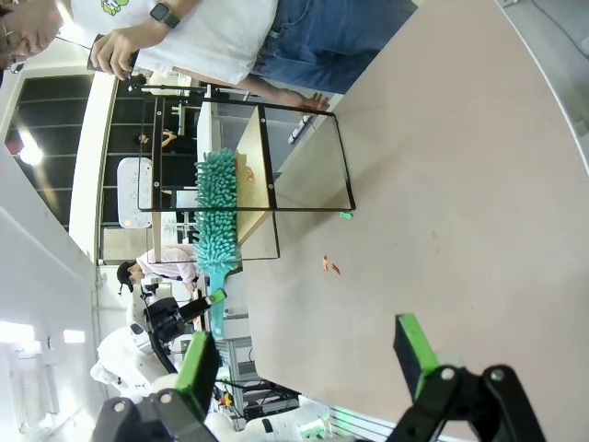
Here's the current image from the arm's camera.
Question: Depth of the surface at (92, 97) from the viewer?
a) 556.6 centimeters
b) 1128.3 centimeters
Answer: a

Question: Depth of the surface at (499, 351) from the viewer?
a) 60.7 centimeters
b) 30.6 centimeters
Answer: b

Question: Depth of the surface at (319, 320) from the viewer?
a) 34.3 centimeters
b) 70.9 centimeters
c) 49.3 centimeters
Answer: b

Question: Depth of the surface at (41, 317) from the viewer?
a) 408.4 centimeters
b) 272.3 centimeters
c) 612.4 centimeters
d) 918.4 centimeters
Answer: b

